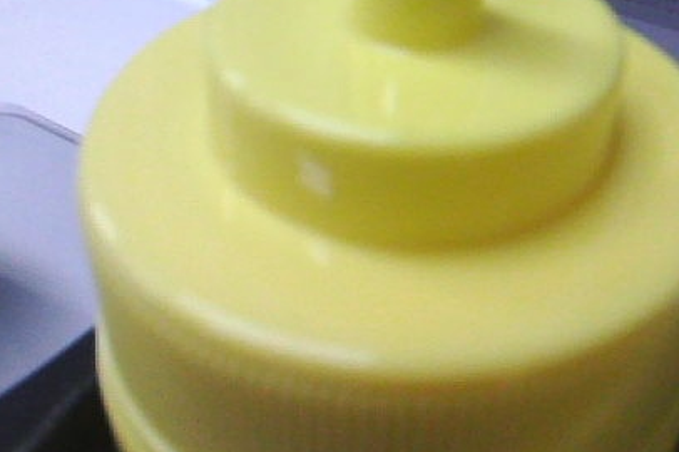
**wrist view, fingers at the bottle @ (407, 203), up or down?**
up

